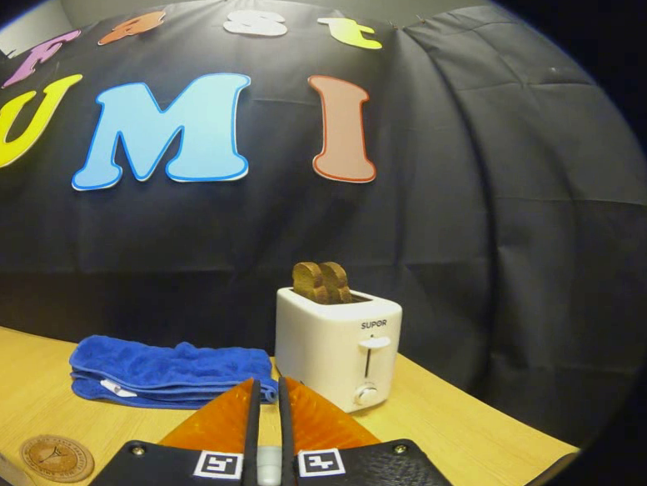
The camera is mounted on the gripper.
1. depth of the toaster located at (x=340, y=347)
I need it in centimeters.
27.1
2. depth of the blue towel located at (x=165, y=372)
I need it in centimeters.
28.8
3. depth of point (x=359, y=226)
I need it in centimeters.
56.2
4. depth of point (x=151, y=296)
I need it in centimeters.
39.6
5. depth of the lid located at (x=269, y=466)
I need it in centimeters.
5.7
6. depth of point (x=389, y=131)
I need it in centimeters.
61.7
